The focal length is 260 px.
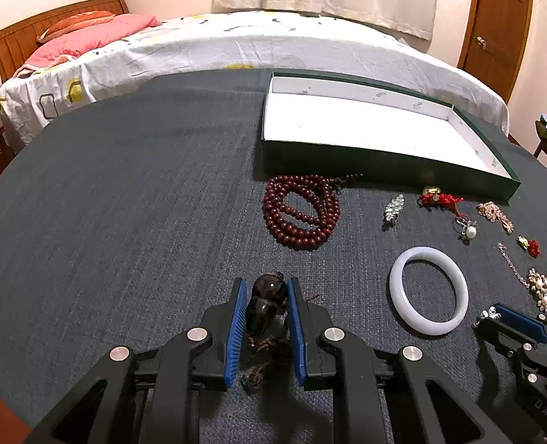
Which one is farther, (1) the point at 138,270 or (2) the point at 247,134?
(2) the point at 247,134

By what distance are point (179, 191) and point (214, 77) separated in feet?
1.27

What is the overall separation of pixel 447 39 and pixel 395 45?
1.61 meters

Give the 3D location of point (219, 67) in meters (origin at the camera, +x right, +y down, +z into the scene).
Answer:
(-0.133, -0.388, 0.543)

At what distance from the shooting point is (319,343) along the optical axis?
0.244 feet

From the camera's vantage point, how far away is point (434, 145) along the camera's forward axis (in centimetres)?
29.3

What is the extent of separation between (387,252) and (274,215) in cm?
9.1

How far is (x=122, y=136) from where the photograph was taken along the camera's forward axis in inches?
10.87

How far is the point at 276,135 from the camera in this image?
0.27 m

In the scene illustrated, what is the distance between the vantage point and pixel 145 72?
1.788ft

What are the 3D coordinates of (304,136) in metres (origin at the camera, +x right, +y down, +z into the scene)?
(0.035, -0.097, 0.275)

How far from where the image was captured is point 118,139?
272 millimetres

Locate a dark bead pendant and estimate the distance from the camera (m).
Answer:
[265,306], 0.111 m

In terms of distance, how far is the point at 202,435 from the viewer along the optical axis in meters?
0.09

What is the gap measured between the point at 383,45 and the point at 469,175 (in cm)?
50.5

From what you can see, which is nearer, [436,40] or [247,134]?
[247,134]

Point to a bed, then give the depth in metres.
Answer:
(267,43), 0.511 metres

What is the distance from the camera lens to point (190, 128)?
11.05 inches

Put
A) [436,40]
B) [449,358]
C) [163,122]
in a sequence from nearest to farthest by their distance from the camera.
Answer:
1. [449,358]
2. [163,122]
3. [436,40]
